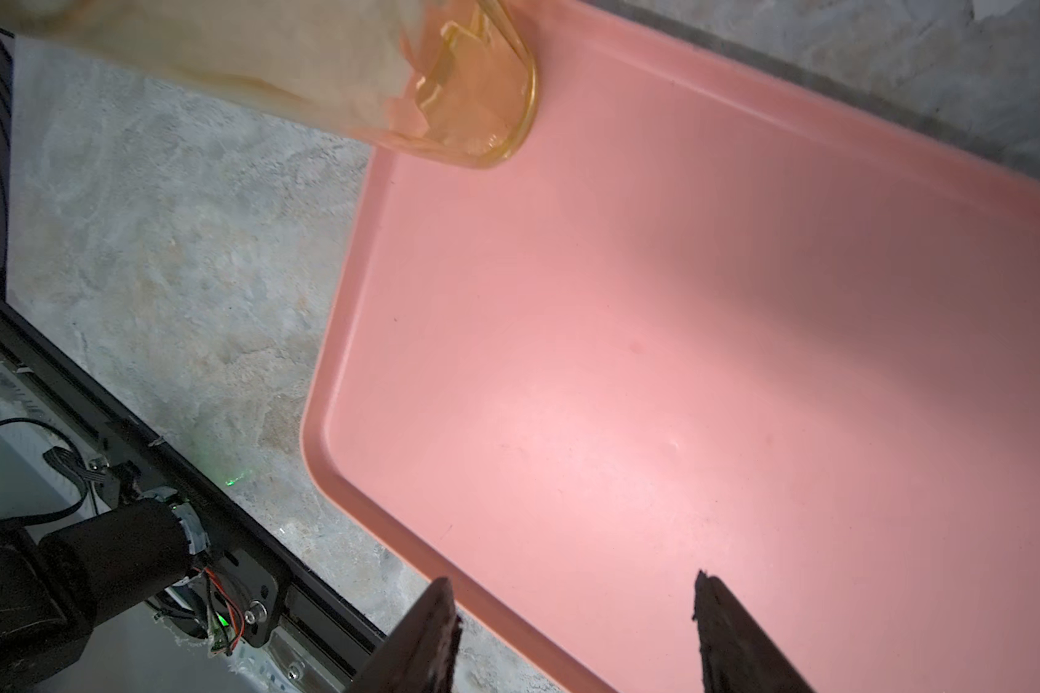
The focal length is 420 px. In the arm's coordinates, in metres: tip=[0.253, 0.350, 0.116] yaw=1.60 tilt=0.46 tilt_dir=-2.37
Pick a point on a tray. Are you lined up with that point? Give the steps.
Tray: pixel (733, 318)
Spot straight below the gripper: (639, 452)
Offset right in the image ≈ 0.038 m
Offset up in the image ≈ 0.059 m
Image right, in the arm's axes = (cos(yaw), sin(yaw)) = (cos(1.60), sin(1.60)) = (-0.029, 1.000)
Image up, in the arm's axes = (-sin(yaw), cos(yaw)) = (-1.000, -0.029)
Move = offset right × image right + offset up × image up = 0.038 × (-0.029, 1.000) + 0.059 × (-1.000, -0.029) = (-0.060, 0.036) m
Target = tip + move = (0.253, 0.350) + (-0.060, 0.036) = (0.193, 0.386) m
Length of the move = √((-0.060)² + 0.036²) = 0.070 m
Lined up (within 0.02 m)? 0.070 ≥ 0.02, so no
